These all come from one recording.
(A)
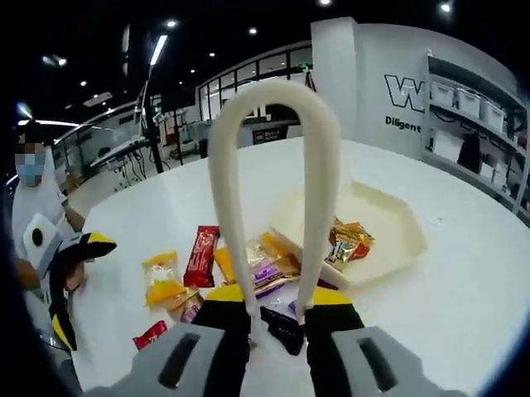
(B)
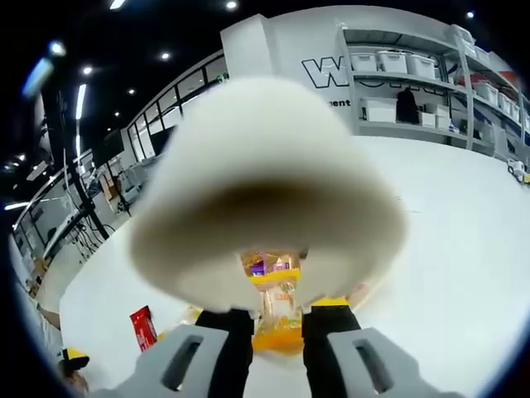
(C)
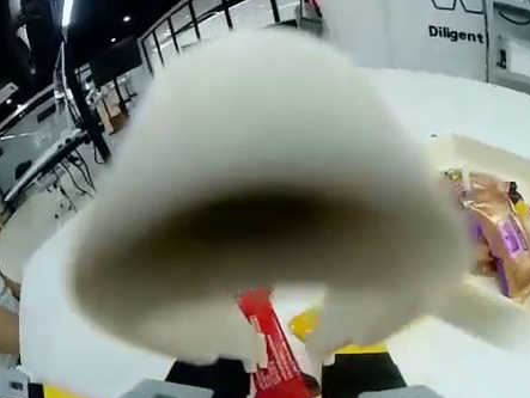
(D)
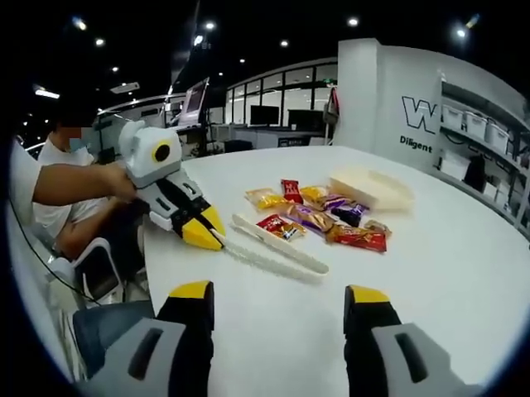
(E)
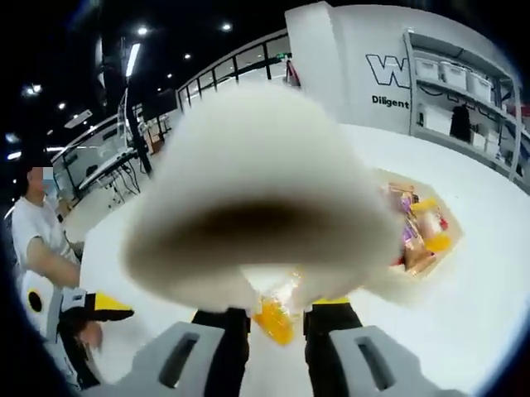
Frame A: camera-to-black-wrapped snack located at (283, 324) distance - 5 in
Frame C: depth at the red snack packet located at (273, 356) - 5 in
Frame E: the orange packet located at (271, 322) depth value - 4 in
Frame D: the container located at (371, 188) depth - 15 in
